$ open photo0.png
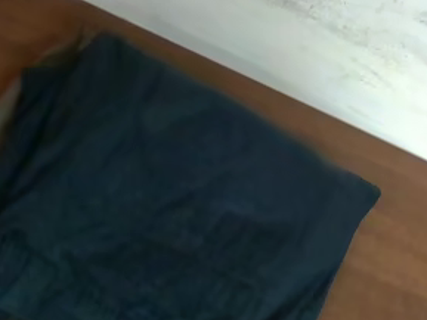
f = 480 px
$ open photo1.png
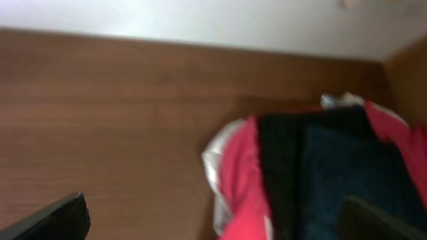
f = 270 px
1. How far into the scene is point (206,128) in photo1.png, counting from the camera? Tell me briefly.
41.0 cm from the camera.
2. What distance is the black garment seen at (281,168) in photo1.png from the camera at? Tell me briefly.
Roughly 38.5 cm.
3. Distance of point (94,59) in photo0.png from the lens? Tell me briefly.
It's roughly 44.9 cm from the lens.
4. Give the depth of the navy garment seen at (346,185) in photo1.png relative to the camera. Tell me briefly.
39.4 cm from the camera.
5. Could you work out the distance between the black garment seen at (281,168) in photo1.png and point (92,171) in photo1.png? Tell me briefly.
Somewhere around 25.6 cm.
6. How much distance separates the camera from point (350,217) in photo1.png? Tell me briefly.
The camera is 8.9 cm from point (350,217) in photo1.png.
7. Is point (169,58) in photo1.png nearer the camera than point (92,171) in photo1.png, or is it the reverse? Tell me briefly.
I'd say point (92,171) in photo1.png.
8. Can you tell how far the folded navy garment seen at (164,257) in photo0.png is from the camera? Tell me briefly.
I'd say 38.5 cm.
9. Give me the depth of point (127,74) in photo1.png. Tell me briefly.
I'd say 40.0 cm.
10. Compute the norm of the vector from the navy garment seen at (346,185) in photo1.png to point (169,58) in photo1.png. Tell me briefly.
~33.4 cm
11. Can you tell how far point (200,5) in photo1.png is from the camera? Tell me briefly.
Roughly 37.4 cm from the viewpoint.
